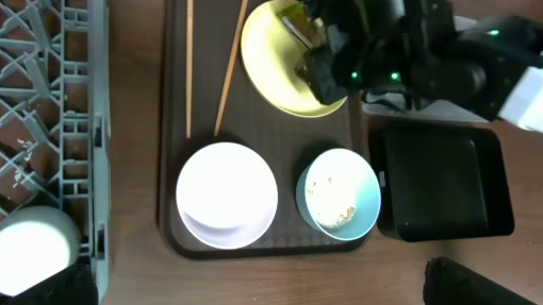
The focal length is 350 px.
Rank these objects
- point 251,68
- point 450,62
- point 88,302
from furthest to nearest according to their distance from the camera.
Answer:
1. point 251,68
2. point 450,62
3. point 88,302

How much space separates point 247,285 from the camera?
42.5 cm

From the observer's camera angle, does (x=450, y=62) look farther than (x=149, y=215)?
No

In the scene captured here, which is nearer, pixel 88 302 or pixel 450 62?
pixel 88 302

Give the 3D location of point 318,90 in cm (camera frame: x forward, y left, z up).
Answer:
(42.1, -5.6, 7.4)

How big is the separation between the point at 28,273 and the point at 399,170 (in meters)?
0.51

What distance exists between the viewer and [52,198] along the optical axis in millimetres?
342

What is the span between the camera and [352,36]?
1.327 ft

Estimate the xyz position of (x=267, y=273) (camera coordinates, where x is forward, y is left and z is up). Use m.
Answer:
(0.440, 0.005, -0.155)

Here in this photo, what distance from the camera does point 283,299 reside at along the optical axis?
1.451ft

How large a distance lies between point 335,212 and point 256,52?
253mm

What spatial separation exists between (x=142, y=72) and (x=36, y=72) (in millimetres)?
115

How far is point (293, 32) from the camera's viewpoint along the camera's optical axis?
51.3cm

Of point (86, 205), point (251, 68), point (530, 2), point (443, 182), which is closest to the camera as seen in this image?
point (86, 205)

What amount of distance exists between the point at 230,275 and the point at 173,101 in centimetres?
22.8

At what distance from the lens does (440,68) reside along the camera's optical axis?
293 mm

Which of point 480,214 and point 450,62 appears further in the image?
point 480,214

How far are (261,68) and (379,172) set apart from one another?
0.24 meters

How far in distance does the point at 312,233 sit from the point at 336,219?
4.0cm

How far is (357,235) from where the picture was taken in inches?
18.34

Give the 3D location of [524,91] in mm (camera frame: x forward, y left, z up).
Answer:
(265, -188, 45)

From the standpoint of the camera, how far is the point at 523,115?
0.27m

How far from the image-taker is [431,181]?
597 millimetres
